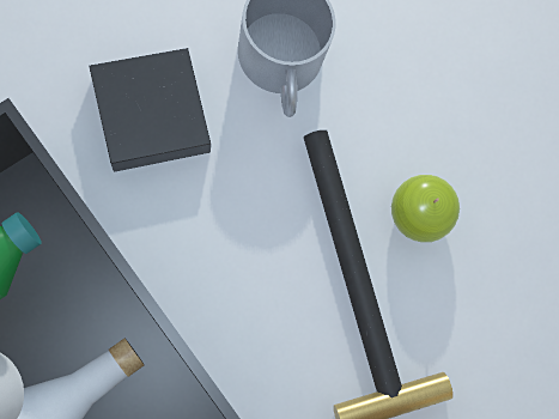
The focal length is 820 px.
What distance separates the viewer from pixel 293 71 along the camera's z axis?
755 mm

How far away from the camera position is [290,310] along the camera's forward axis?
0.776 metres

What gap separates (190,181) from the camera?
79.1 cm

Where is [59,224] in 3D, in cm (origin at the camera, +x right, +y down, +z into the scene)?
(-20.4, 1.4, 76.7)

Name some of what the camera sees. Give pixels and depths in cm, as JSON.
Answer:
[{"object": "hammer", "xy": [365, 308], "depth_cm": 75.8}, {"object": "box", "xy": [150, 109], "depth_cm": 76.9}]

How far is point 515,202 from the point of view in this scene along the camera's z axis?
2.698 feet

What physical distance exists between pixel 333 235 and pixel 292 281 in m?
0.060

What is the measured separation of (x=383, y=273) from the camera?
2.601ft

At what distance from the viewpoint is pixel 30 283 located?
0.753 metres

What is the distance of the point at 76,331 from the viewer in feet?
2.456

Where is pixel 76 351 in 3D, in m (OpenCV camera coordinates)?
(-0.184, 0.129, 0.745)

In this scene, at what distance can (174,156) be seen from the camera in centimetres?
78.0
